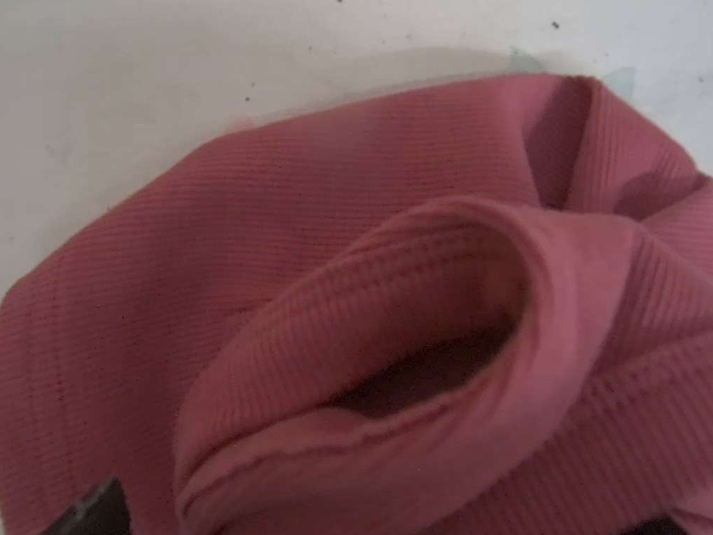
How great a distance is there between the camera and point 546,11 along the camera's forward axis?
5.59 inches

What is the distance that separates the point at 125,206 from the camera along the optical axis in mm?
125

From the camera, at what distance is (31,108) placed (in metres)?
0.133

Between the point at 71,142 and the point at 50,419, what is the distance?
69mm

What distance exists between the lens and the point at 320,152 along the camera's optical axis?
0.126 meters

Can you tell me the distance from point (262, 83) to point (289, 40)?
0.015 m

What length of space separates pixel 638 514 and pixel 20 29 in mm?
178

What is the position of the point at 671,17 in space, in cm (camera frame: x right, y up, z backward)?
(10.0, 7.4, -14.4)

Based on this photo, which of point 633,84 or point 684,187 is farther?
point 633,84

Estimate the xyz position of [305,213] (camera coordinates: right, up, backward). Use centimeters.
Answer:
(-1.3, 1.4, -12.5)

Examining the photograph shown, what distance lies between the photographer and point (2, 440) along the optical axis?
11.9cm

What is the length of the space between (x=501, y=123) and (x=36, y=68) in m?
0.130

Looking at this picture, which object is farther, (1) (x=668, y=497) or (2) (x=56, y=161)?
(2) (x=56, y=161)

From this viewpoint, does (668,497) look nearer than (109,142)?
Yes

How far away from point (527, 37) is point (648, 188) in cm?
5.7

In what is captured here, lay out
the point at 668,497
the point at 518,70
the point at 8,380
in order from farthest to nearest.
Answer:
the point at 518,70 → the point at 8,380 → the point at 668,497

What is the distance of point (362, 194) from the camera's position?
0.125 metres

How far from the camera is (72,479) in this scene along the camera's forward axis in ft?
0.395

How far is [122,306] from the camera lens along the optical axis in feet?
0.400

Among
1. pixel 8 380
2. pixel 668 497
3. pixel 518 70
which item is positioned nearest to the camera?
pixel 668 497

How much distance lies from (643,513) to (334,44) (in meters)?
0.127

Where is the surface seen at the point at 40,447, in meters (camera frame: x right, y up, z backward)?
(-0.076, -0.041, -0.119)

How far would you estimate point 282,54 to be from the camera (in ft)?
0.450
